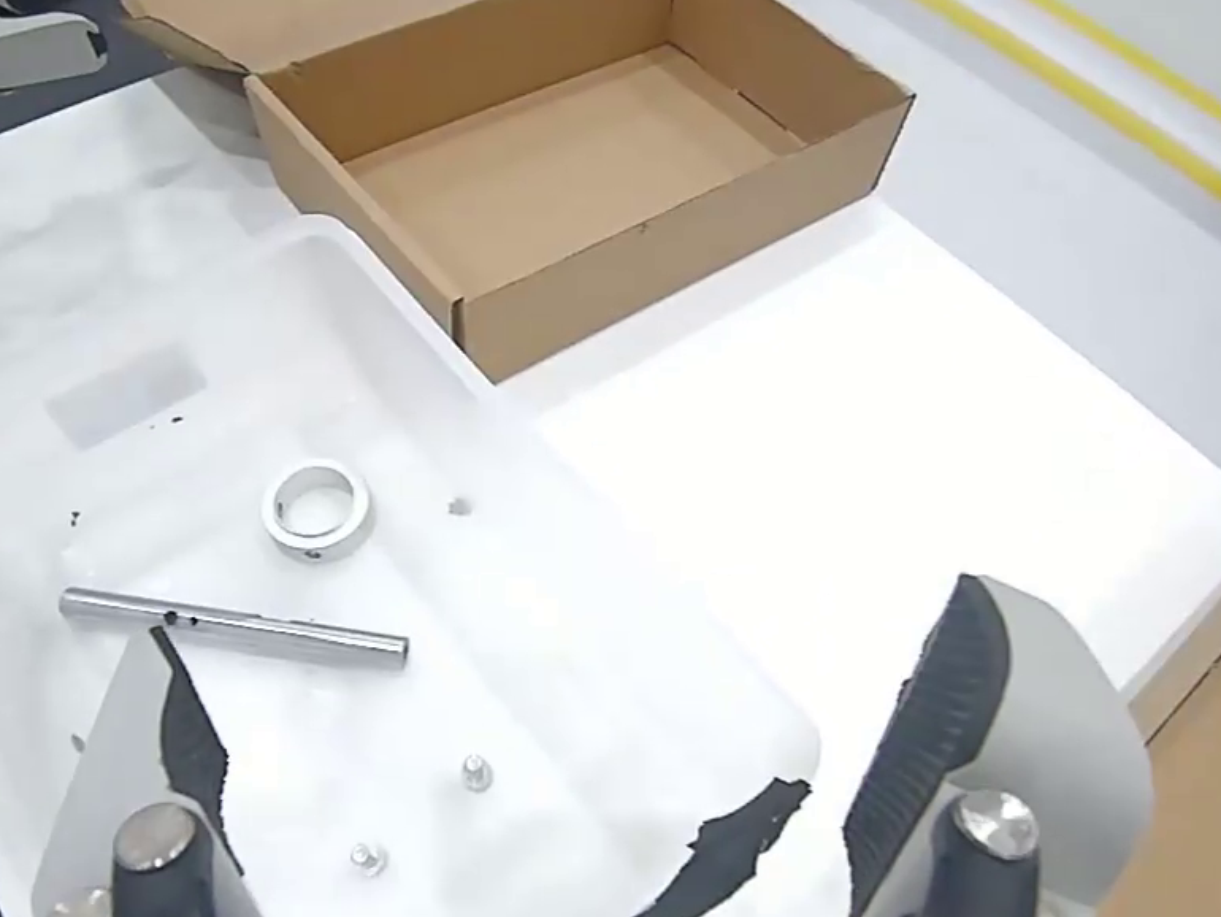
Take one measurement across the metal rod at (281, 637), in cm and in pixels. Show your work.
True size: about 15.0 cm
Opposite edges: (59, 604), (407, 656)
Apparent size = sqrt((407 - 59)^2 + (656 - 604)^2) = 352 px
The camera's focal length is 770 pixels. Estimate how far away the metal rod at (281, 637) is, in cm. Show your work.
Depth = focal length * true size / apparent size = 770 * 15.0 / 352 = 32.8 cm
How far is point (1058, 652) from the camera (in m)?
0.087
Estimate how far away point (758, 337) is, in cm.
42.7
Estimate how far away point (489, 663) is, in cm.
32.7
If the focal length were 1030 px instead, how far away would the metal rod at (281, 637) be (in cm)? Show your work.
Depth = focal length * true size / apparent size = 1030 * 15.0 / 352 = 43.9 cm
